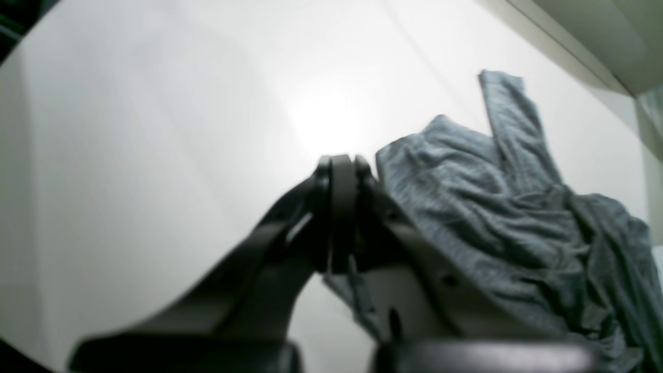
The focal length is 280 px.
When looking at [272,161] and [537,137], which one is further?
[537,137]

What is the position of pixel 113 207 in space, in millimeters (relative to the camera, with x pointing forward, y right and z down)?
(219, -176, 15)

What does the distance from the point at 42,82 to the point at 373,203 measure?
0.307m

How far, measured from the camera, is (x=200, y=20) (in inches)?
11.69

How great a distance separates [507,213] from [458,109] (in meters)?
0.152

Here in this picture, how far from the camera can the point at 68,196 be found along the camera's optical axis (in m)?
0.212

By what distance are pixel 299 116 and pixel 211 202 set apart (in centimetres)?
12.5

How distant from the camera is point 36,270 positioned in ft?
0.631

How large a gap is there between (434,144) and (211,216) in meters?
0.264

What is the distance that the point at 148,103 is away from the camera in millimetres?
253

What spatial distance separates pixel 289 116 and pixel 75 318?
236 millimetres

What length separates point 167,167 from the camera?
9.51 inches

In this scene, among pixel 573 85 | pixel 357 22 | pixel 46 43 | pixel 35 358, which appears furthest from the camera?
pixel 573 85

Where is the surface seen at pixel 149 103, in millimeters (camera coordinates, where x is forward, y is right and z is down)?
(253, -170, -78)

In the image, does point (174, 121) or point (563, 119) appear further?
point (563, 119)

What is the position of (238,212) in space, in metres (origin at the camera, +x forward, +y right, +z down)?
(0.250, -0.088, 0.021)

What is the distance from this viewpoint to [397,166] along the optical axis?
0.320m

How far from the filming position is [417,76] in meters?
0.376

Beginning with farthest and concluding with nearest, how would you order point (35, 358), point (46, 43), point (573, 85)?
point (573, 85), point (46, 43), point (35, 358)

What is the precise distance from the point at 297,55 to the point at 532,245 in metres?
0.347

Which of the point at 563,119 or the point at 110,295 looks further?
the point at 563,119

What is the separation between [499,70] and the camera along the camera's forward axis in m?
0.439

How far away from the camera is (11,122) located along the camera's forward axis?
0.700ft
